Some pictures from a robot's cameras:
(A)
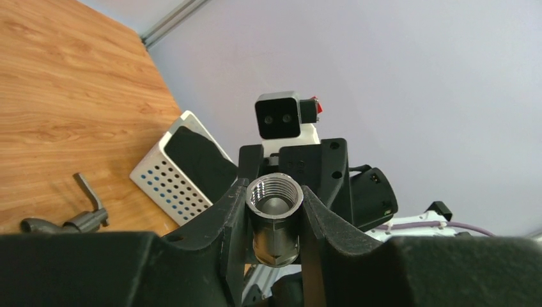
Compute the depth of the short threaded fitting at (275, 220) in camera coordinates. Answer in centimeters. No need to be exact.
11 centimeters.
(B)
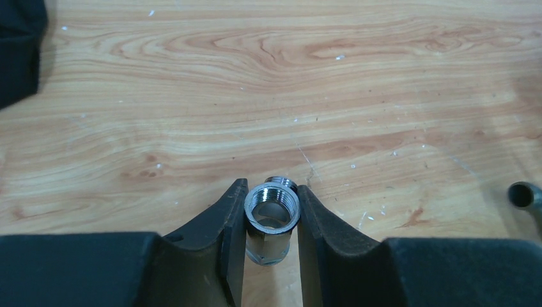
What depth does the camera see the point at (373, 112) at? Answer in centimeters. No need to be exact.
23 centimeters.
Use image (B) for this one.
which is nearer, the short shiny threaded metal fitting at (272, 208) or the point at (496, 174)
The short shiny threaded metal fitting at (272, 208).
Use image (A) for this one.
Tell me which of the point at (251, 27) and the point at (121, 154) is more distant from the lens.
The point at (251, 27).
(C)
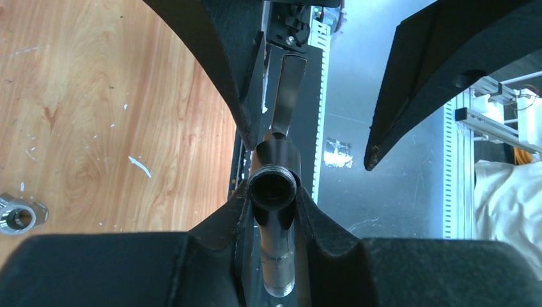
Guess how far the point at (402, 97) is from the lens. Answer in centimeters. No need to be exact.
11 centimeters.
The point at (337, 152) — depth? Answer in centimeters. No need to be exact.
46 centimeters.
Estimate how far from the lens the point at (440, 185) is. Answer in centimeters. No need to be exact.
59 centimeters.
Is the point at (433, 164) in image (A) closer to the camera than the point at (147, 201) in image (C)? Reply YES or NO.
NO.
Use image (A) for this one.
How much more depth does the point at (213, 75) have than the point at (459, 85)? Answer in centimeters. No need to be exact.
12 centimeters.
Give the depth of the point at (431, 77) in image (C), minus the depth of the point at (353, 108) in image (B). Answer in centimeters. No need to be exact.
-14 centimeters.
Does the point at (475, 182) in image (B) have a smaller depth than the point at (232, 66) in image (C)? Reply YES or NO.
NO.
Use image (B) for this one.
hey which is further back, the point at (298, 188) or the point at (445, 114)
The point at (445, 114).
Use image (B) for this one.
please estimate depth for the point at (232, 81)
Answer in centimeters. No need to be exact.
22 centimeters.
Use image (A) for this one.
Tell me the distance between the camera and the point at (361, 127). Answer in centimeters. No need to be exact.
76 centimeters.
